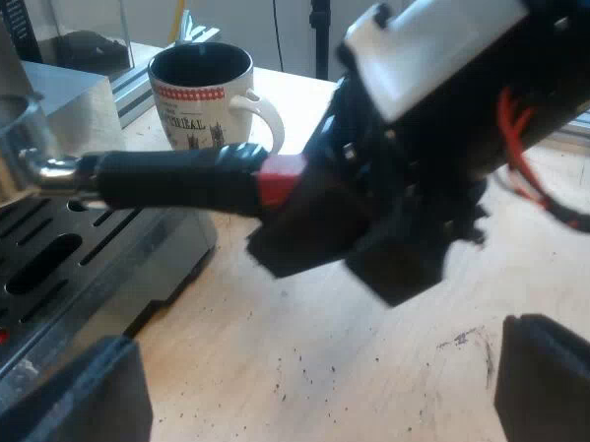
i need the depth for the mug at 199,97
approx. 17.7 in
Which object has the greater depth, the table at 372,358 or the holder at 164,177?
the table
How far into the scene is the spot at pixel 39,380, counting from the camera?
approx. 12.1 in
